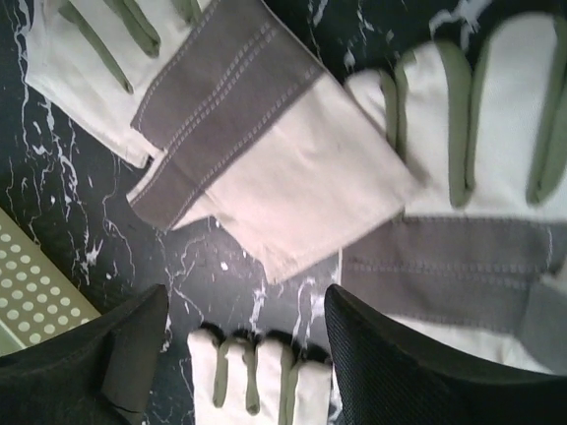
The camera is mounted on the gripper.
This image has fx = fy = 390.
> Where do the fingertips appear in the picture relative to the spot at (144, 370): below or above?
In the picture, the fingertips are above the spot at (144, 370).
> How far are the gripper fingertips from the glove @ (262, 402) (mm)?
Around 224 millimetres to the glove @ (262, 402).
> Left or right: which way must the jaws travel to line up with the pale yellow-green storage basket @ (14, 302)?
left
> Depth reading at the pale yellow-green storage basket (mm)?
353 millimetres.
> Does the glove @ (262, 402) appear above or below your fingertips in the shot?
The glove @ (262, 402) appears below the fingertips in the shot.
